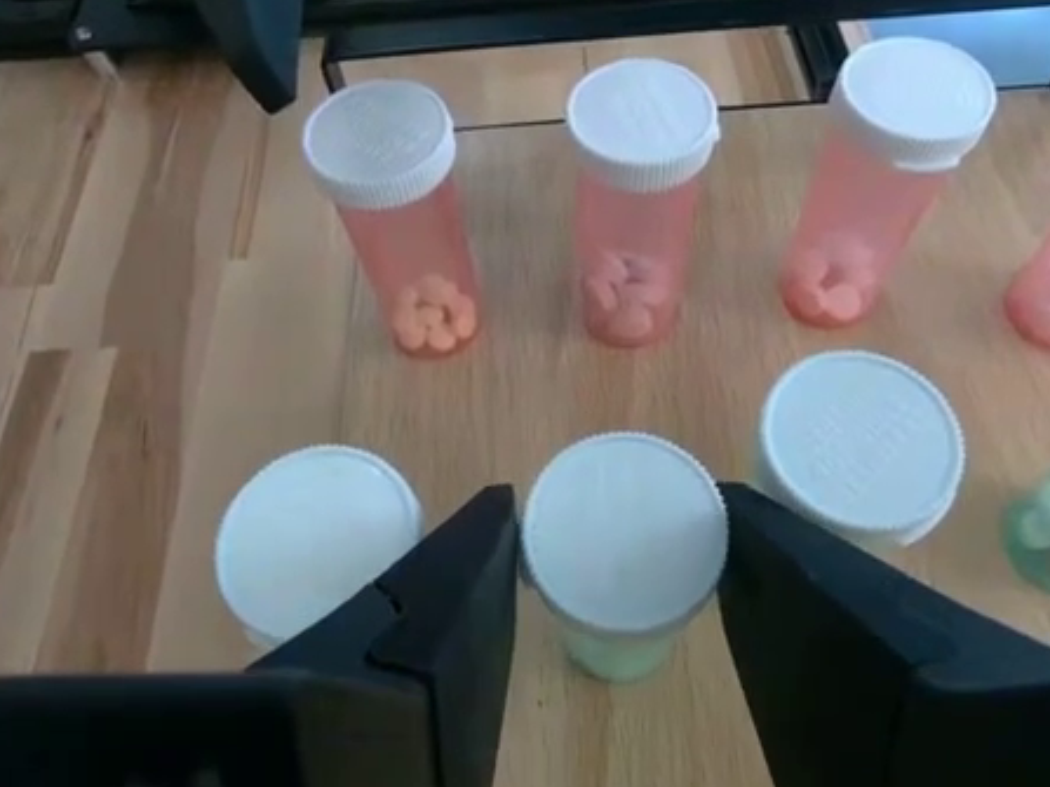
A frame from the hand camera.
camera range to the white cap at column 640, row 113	5.2in.
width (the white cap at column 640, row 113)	1.0in.
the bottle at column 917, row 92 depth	5.2in.
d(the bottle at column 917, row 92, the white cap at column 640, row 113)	1.9in.
